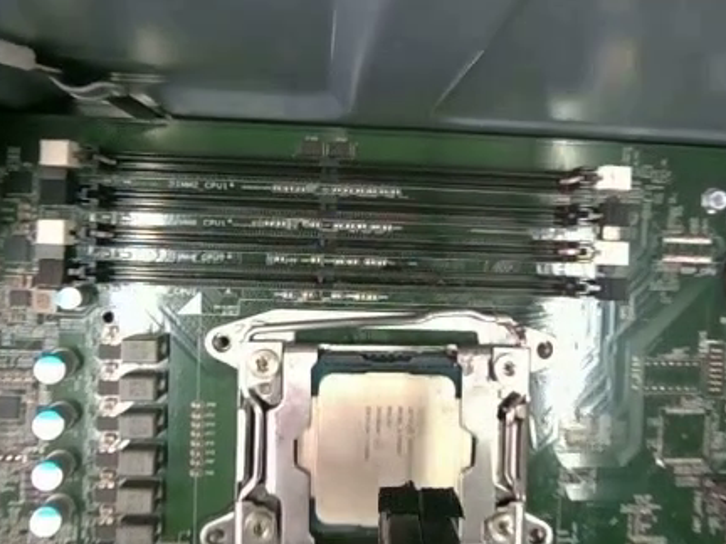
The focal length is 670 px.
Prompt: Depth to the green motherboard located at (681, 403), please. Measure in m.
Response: approximately 0.203 m

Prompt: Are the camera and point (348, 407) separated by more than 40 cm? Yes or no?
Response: no

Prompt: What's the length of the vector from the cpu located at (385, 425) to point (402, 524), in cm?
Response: approximately 5.2 cm

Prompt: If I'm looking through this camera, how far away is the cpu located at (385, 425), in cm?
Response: approximately 18.9 cm

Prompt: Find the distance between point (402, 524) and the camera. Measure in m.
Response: approximately 0.137 m

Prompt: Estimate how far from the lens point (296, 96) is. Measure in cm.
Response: approximately 17.9 cm

